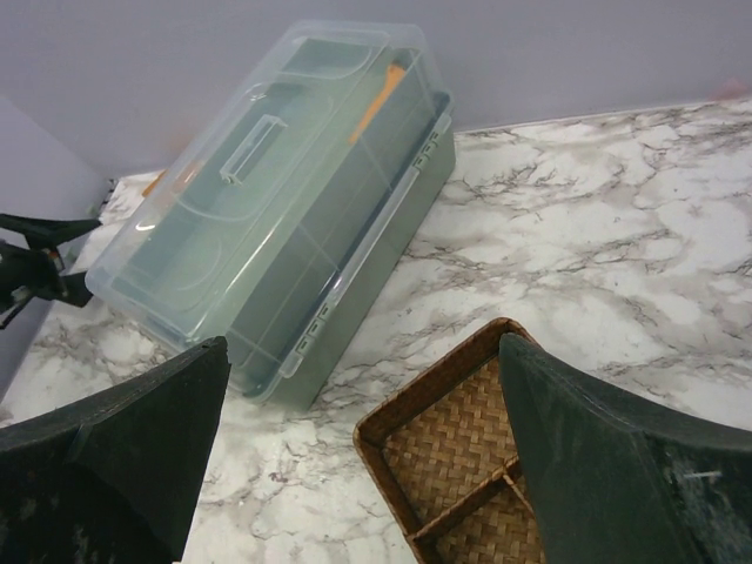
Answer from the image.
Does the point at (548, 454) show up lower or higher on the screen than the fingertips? Lower
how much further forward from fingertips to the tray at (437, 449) 95mm
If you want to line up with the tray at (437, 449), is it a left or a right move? Right
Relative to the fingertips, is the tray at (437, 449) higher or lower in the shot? Lower
